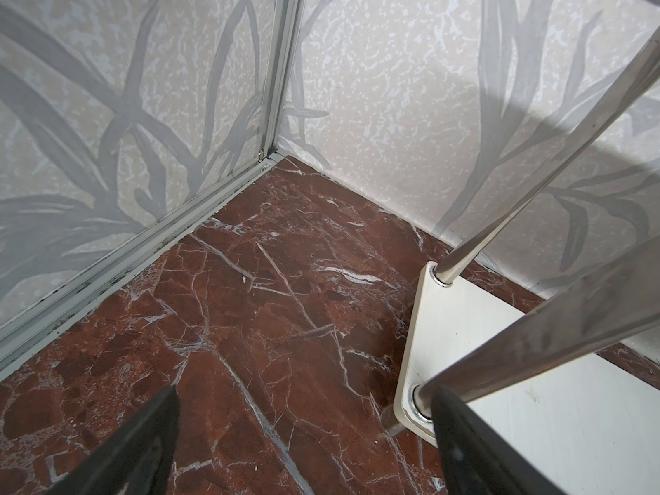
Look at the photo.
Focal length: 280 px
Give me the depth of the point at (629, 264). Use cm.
13.8 cm
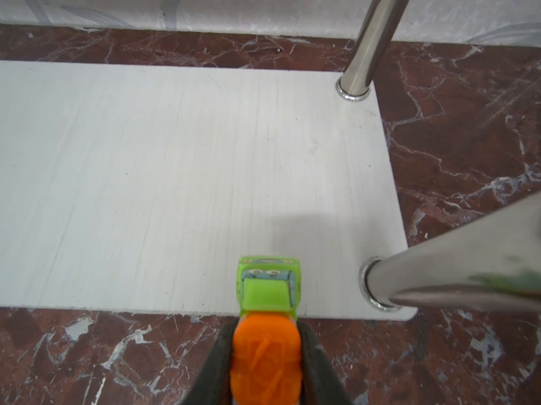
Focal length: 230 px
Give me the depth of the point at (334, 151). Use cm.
18.5 cm
